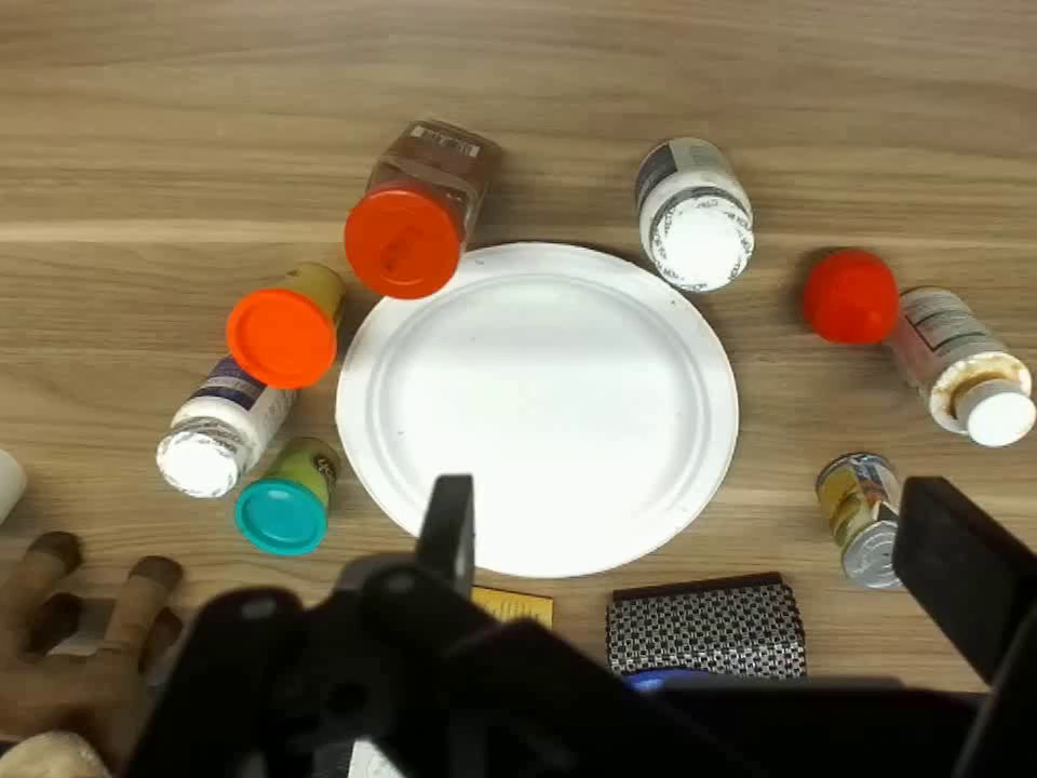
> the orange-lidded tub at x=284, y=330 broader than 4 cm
yes
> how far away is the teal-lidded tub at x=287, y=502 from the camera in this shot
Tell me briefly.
Approximately 43.3 cm.
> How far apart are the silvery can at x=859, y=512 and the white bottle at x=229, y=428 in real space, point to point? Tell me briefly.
roughly 32.3 cm
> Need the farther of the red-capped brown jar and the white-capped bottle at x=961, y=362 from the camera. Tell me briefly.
The white-capped bottle, it's more distant.
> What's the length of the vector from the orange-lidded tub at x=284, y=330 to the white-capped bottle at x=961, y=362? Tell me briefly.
30.5 cm or so.
